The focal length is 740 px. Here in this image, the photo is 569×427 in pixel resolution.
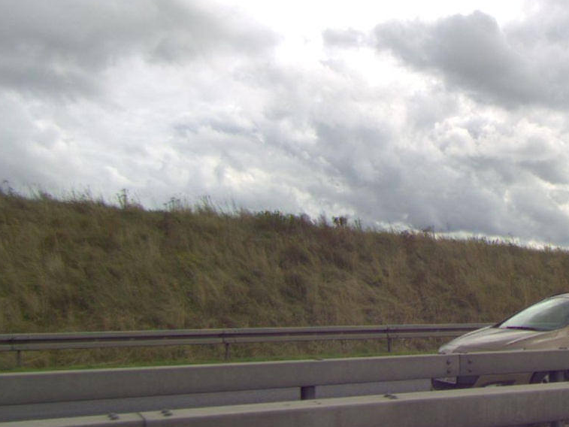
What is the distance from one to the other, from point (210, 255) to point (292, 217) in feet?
16.8

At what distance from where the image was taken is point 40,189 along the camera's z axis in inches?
1257

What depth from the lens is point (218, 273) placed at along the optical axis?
27860 mm

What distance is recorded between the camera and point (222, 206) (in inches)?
1296

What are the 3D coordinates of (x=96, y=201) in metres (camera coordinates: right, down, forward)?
(-6.98, -0.36, 30.81)

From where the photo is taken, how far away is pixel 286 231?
104ft

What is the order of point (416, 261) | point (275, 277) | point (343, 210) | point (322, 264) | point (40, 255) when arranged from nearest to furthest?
point (40, 255), point (275, 277), point (322, 264), point (416, 261), point (343, 210)

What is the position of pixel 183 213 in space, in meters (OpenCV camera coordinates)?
(-3.85, 0.08, 31.13)

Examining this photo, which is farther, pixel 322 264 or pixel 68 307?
pixel 322 264

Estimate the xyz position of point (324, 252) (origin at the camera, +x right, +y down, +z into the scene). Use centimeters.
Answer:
(173, 162, 3173)

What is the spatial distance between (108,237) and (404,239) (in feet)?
42.9

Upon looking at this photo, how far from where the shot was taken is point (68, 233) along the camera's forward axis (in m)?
28.4

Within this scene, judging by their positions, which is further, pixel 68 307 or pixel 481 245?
pixel 481 245

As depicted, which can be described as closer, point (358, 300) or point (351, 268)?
point (358, 300)

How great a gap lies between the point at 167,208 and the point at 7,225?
5.80m

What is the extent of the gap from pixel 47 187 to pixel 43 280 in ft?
25.0

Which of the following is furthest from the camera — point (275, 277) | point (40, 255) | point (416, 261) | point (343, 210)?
point (343, 210)

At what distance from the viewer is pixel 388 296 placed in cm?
3023

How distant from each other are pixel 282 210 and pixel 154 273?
7.69 metres

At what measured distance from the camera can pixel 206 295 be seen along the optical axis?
27.1 meters

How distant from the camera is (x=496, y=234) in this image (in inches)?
1508

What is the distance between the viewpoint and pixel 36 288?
25.3m

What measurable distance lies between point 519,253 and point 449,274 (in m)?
6.31
